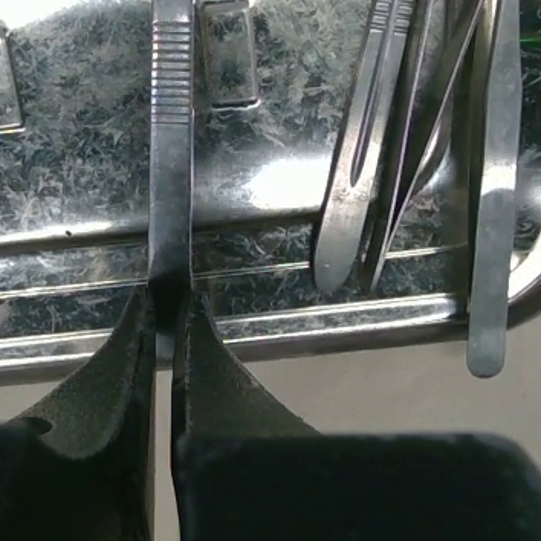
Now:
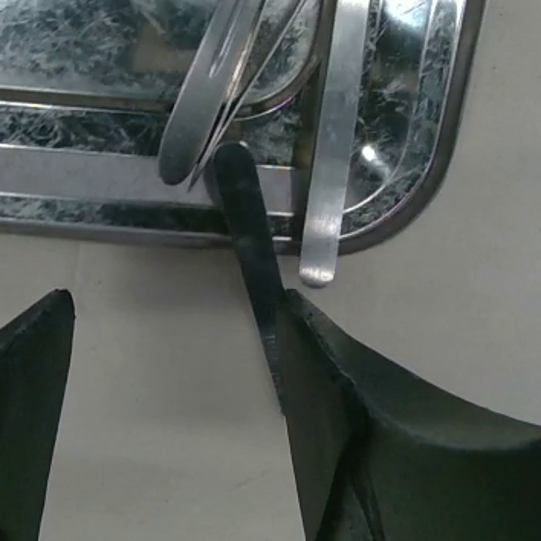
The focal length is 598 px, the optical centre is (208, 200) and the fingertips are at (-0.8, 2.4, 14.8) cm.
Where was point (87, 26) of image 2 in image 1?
[211, 158]
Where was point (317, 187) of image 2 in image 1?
[479, 277]
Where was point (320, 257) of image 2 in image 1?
[488, 343]
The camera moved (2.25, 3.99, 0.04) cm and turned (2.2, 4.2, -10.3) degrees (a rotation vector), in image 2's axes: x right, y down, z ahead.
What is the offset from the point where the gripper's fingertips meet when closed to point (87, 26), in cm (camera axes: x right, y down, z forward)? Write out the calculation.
Match in image 1: (211, 158)
Lens distortion: small
Without the rotation = (211, 158) rotated by (-2.2, -4.2, 10.3) degrees = (173, 178)
Parallax in y = 178 − 26 = 152 px
Pixels from centre = 178 − 200 = -22 px
Depth = (focal length × move down − pixels from centre × move ahead) / parallax = (598 × 3.99 − (-22) × 0.04) / 152 = (2386.02 − (-0.88)) / 152 = 2386.9 / 152 = 15.7 cm
Right of the camera = (x − centre x) × depth / focal length = (87 − 208) × 15.7 / 598 = -3.2 cm
Down from the camera = (y − centre y) × depth / focal length = (26 − 200) × 15.7 / 598 = -4.6 cm
From the fingertips = (right, down, depth) − fingertips = (-3.2, -4.6, 15.7) − (-0.8, 2.4, 14.8) = (-2.4, -7.0, 0.9) cm
Would the fingertips close on that exact spot? no
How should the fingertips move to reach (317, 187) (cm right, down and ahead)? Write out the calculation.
Match in image 1: (479, 277)
Lens distortion: small
Without the rotation = (479, 277) rotated by (-2.2, -4.2, 10.3) degrees = (410, 340)
Parallax in y = 340 − 187 = 153 px
Pixels from centre = 340 − 200 = 140 px
Depth = (focal length × move down − pixels from centre × move ahead) / parallax = (598 × 3.99 − 140 × 0.04) / 153 = (2386.02 − 5.6) / 153 = 2380.42 / 153 = 15.6 cm
Right of the camera = (x − centre x) × depth / focal length = (317 − 208) × 15.6 / 598 = 2.8 cm
Down from the camera = (y − centre y) × depth / focal length = (187 − 200) × 15.6 / 598 = -0.3 cm
From the fingertips = (right, down, depth) − fingertips = (2.8, -0.3, 15.6) − (-0.8, 2.4, 14.8) = (3.6, -2.7, 0.8) cm
Would the fingertips close on that exact spot? no
